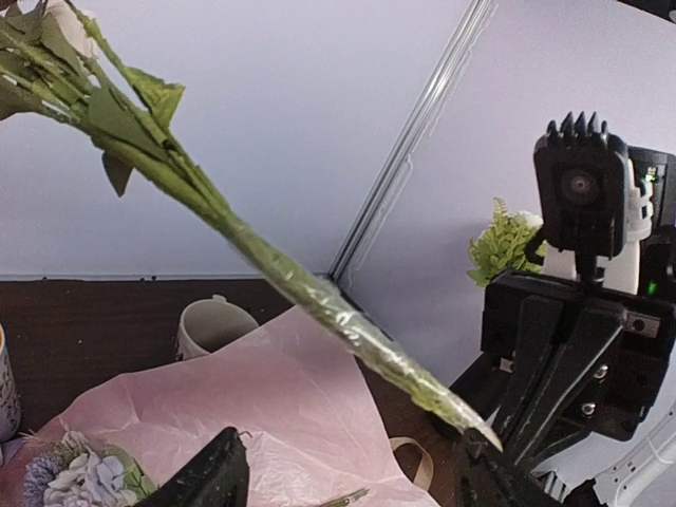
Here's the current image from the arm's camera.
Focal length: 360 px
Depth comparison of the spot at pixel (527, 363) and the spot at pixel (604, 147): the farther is the spot at pixel (527, 363).
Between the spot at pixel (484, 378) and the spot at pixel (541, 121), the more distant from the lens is the spot at pixel (541, 121).
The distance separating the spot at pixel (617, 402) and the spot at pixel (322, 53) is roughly 25.2 in.
